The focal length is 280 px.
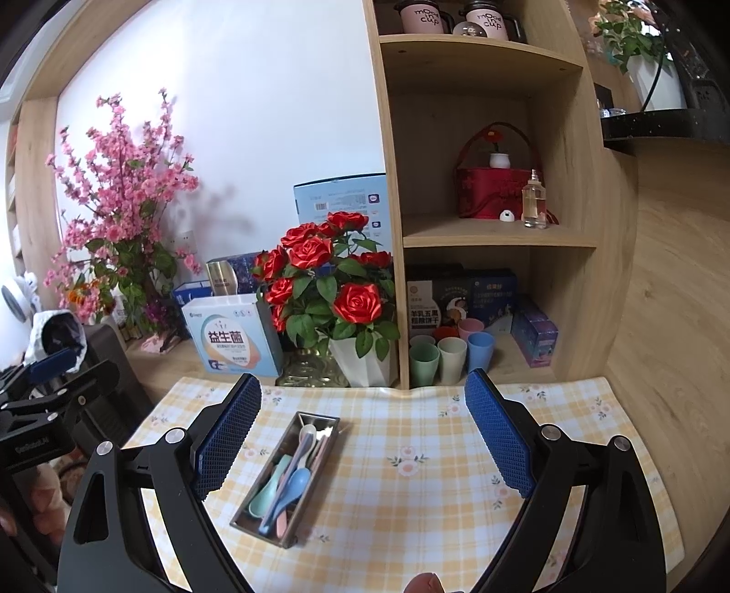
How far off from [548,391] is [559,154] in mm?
561

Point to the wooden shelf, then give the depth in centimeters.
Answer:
(497, 235), 44.2 centimeters

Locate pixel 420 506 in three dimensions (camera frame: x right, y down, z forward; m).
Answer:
(0.097, 0.324, 0.358)

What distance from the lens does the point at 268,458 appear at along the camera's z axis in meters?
0.47

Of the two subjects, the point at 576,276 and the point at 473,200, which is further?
the point at 473,200

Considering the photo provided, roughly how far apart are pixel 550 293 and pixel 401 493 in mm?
618

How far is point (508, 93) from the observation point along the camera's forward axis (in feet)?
1.74

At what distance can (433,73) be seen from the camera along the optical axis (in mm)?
460

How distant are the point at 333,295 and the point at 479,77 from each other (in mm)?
603

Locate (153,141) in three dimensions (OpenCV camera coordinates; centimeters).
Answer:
(-81.5, -63.7, 74.9)

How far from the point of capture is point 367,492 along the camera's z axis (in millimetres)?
397

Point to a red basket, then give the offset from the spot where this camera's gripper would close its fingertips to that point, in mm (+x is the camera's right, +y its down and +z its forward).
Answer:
(495, 192), offset (320, -300, 450)

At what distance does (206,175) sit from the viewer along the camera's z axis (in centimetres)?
83.0

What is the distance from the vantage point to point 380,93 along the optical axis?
0.37m

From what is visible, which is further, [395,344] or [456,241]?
[395,344]

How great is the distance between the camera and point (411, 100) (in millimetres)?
641

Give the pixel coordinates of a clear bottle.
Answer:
[534, 201]

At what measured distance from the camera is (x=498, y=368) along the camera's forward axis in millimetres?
679

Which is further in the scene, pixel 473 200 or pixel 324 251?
pixel 473 200

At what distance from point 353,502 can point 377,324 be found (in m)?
0.32
